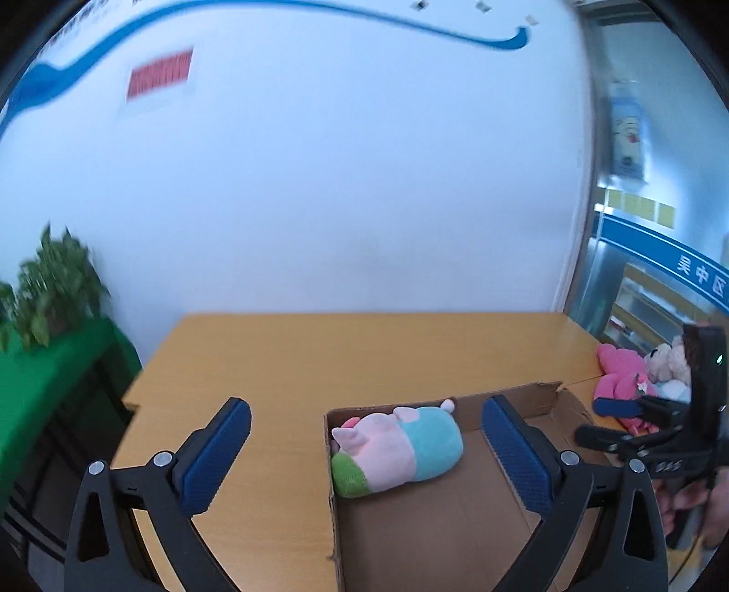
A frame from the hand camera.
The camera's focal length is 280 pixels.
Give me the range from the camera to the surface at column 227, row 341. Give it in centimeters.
59.3 cm

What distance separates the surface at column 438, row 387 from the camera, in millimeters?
513 mm

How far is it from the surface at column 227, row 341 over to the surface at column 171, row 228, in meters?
0.361 m

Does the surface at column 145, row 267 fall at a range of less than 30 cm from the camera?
no

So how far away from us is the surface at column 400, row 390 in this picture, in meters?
0.500 m

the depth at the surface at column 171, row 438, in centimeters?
33.3 cm

